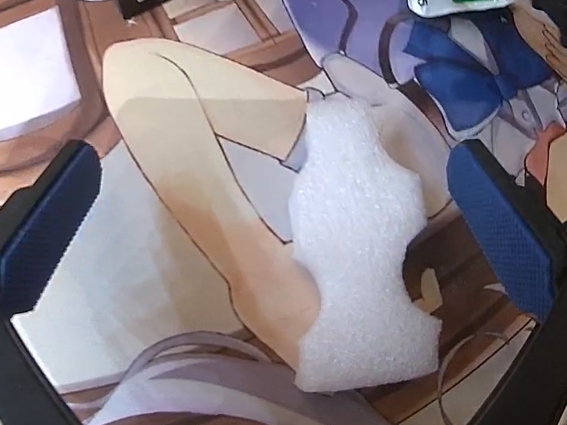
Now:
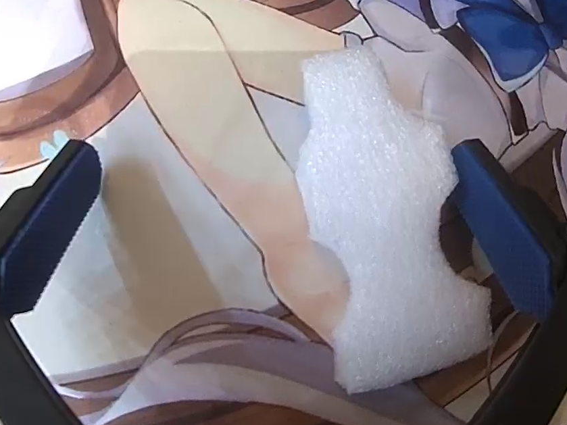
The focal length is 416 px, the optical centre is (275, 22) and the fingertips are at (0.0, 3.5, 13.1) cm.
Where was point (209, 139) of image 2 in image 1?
[183, 181]
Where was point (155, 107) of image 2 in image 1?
[136, 152]
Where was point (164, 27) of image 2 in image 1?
[145, 79]
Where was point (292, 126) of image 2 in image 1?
[259, 173]
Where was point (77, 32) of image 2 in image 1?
[66, 80]
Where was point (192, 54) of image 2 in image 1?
[171, 101]
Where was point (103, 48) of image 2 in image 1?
[90, 98]
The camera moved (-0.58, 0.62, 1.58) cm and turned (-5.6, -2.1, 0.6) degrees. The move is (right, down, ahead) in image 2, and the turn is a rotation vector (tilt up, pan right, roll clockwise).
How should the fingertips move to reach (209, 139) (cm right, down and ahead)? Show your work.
Match in image 1: (183, 181)
Lens distortion: too large to triangulate
Depth by eye ~ 12.4 cm
Right of the camera ~ -2.1 cm
Down from the camera ~ 3.6 cm
Offset = (right, down, depth) - fingertips = (-2.1, 3.6, 12.4) - (0.0, 3.5, 13.1) = (-2.1, 0.1, -0.7) cm
Would closing now pinch that exact spot? maybe
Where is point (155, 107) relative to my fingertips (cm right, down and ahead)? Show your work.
Match in image 1: (136, 152)
Lens distortion: too large to triangulate
Depth by eye ~ 13.0 cm
Right of the camera ~ -3.9 cm
Down from the camera ~ 2.8 cm
Offset = (right, down, depth) - fingertips = (-3.9, 2.8, 13.0) - (0.0, 3.5, 13.1) = (-3.9, -0.7, -0.1) cm
Would closing now pinch that exact spot? maybe
